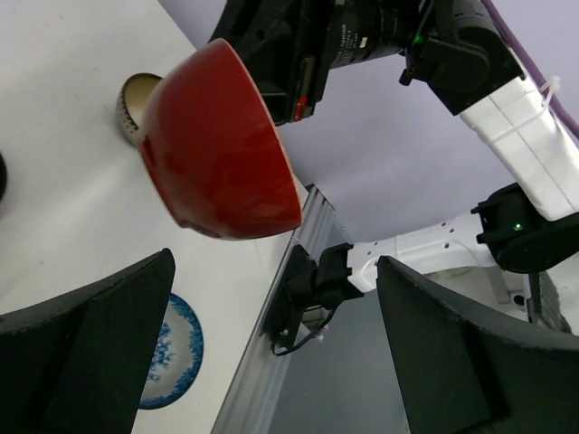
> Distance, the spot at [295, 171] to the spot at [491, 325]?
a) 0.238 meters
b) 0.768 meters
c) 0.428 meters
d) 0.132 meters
b) 0.768 meters
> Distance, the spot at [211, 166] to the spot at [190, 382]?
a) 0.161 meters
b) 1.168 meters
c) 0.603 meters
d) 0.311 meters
d) 0.311 meters
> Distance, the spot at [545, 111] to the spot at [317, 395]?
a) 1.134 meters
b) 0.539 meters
b) 0.539 meters
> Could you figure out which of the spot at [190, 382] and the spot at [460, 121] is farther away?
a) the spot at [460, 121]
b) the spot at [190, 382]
a) the spot at [460, 121]
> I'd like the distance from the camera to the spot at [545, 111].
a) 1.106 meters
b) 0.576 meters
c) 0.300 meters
c) 0.300 meters
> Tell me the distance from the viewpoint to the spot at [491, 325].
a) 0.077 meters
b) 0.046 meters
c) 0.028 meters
a) 0.077 meters
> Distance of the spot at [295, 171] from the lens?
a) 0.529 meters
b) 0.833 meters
b) 0.833 meters
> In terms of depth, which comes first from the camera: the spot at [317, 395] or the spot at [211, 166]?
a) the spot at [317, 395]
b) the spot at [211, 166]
b) the spot at [211, 166]
